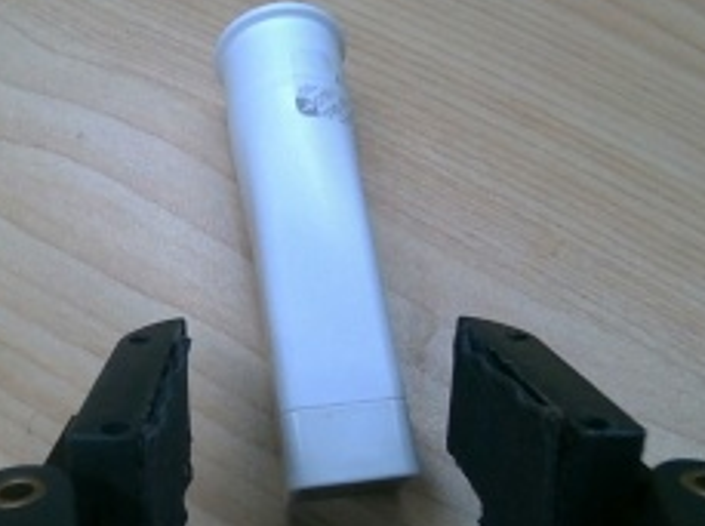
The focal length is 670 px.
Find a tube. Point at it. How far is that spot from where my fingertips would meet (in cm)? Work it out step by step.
Where the fingertips would meet: at (316, 361), depth: about 11.2 cm
Tube: at (315, 247), depth: about 11.0 cm
Ahead = object depth - fingertip depth = 11.0 - 11.2 = -0.2 cm
Right of the fingertips: about 0.0 cm
Down from the fingertips: about -1.9 cm
Distance = sqrt(ahead^2 + right^2 + down^2) = sqrt((-0.2)^2 + 0.0^2 + (-1.9)^2) = 1.9 cm
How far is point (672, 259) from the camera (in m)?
0.135
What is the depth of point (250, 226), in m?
0.118
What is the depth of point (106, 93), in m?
0.149
